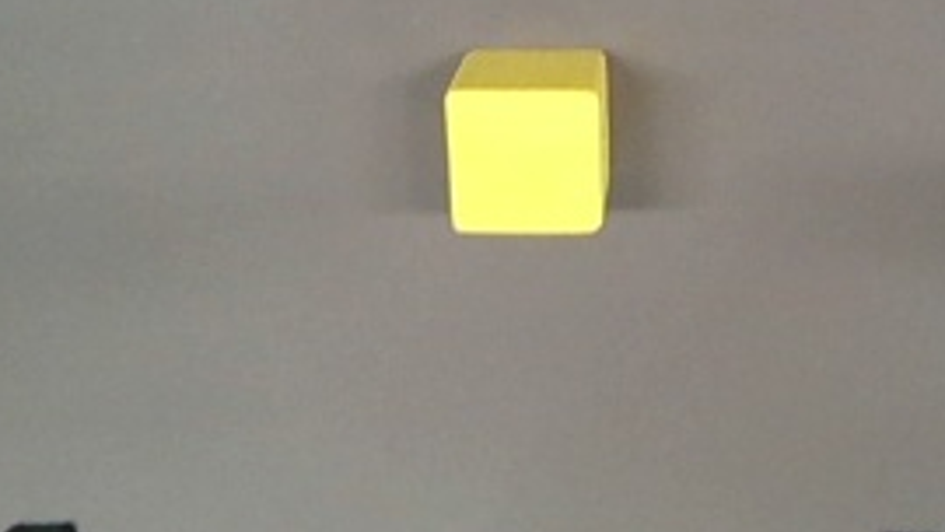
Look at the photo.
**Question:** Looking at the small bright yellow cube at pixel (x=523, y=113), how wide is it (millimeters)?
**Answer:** Roughly 50 mm.

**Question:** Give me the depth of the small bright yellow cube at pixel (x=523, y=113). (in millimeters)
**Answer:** Looks like 431 mm.

